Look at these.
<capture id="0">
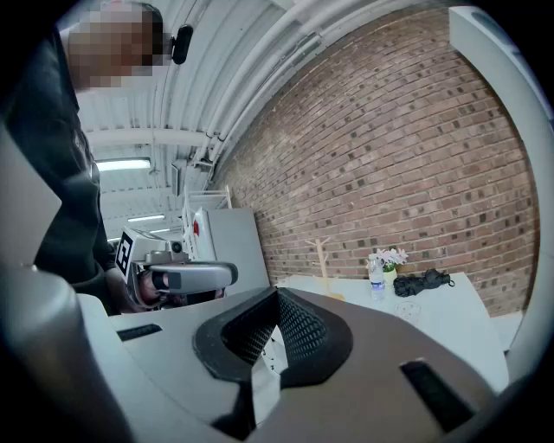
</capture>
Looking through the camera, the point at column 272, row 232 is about 134.6cm away.
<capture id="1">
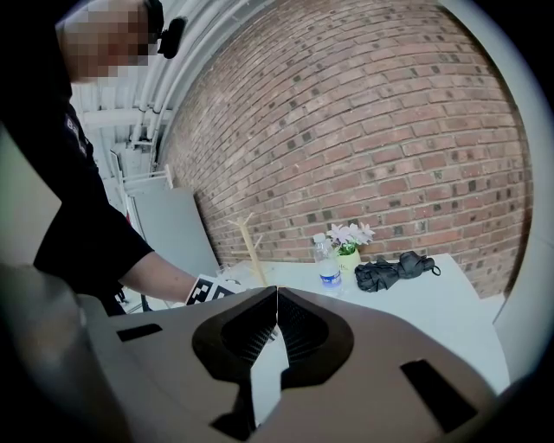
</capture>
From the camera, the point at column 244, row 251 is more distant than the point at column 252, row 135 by 31.5cm.
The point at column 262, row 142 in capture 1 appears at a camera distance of 62.0cm.
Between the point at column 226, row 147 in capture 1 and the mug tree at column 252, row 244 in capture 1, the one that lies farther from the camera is the point at column 226, row 147 in capture 1.
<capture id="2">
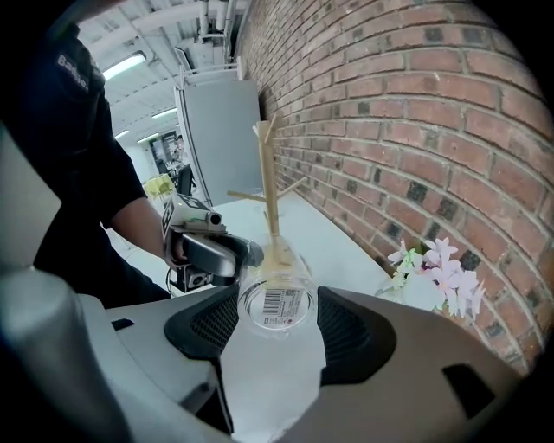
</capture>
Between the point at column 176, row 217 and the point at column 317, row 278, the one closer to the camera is the point at column 176, row 217.
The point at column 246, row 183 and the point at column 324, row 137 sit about 75.1cm from each other.
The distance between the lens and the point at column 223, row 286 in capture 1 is 16.9cm.
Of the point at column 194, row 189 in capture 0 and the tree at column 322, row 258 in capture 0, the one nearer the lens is the tree at column 322, row 258 in capture 0.
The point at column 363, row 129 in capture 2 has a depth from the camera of 27.1cm.
